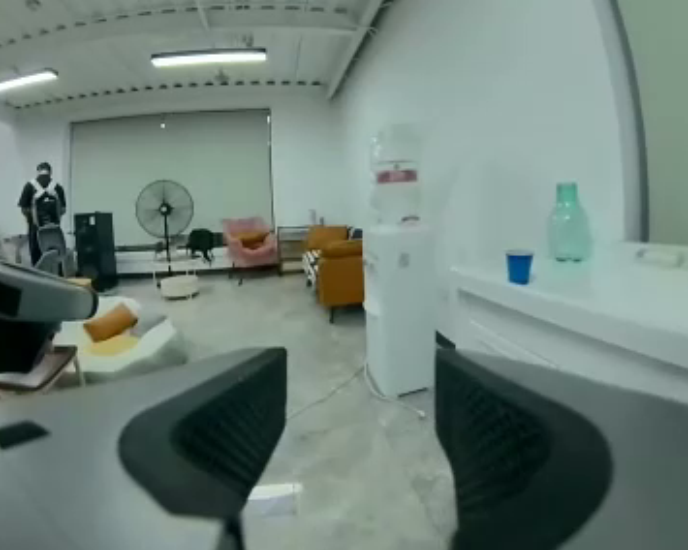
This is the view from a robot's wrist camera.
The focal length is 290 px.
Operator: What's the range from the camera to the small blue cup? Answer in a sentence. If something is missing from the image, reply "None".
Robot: Looking through the camera, the small blue cup is about 631 millimeters away.
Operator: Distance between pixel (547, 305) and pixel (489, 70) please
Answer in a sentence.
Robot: Measured in 3D, the distance from pixel (547, 305) to pixel (489, 70) is 1183 millimeters.
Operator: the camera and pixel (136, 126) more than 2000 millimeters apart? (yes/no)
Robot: yes
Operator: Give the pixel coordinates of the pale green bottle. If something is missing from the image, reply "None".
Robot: (568, 223)
